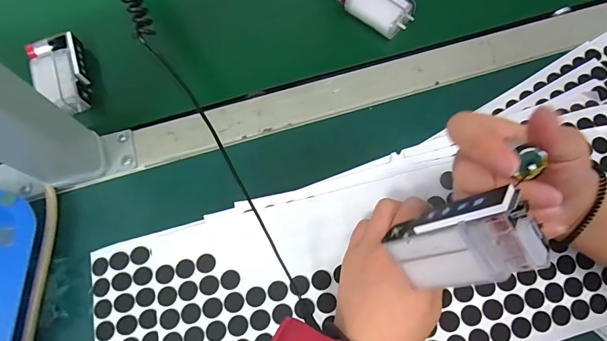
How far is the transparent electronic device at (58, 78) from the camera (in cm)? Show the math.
Edges: (54, 35), (73, 115)
Physical size ≈ 7.6 cm
Size in the image = √((73 − 54)² + (115 − 35)²) = 82 px
Focal length ≈ 380 px
Distance from the camera = focal length × physical size / size in the image = 380 × 7.6 / 82 = 35.2 cm
